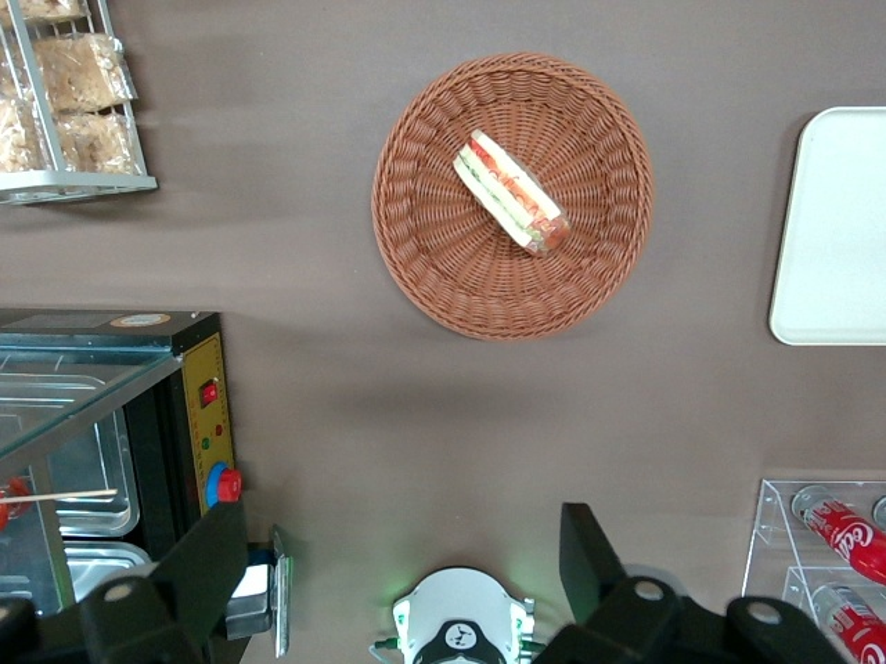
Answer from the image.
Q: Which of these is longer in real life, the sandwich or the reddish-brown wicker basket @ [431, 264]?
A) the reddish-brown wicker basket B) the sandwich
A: A)
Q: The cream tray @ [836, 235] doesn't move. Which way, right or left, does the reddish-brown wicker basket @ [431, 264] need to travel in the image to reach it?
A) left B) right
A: B)
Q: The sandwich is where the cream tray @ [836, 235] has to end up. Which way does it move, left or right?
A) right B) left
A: B)
